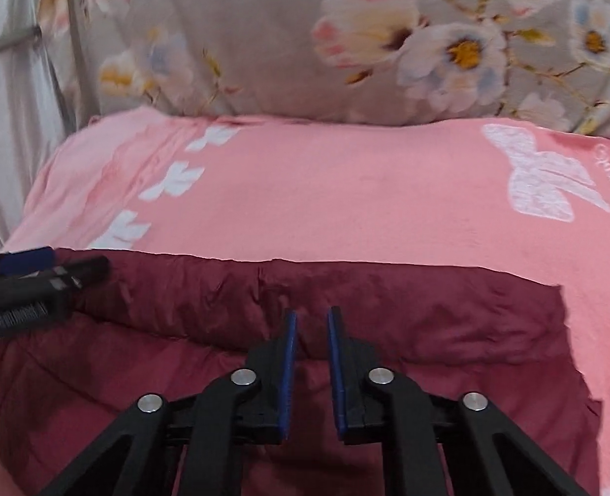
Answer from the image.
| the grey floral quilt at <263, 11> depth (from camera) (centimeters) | 39 |
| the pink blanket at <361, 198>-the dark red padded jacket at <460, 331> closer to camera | dark red padded jacket |
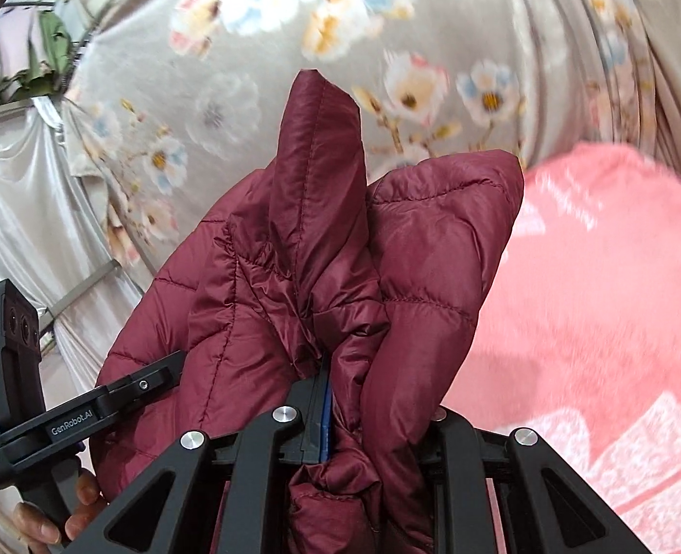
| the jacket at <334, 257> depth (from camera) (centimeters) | 10 |
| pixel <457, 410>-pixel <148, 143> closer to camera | pixel <457, 410> |
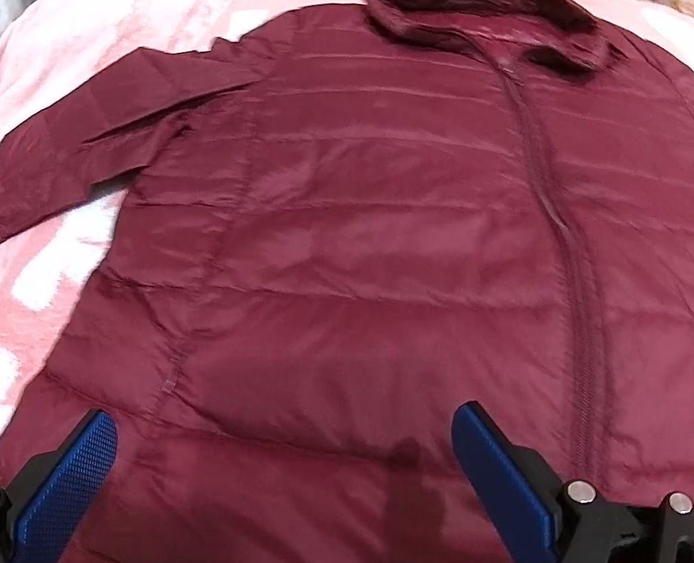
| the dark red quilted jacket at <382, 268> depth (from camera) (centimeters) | 18 |
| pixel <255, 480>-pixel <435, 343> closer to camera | pixel <255, 480> |
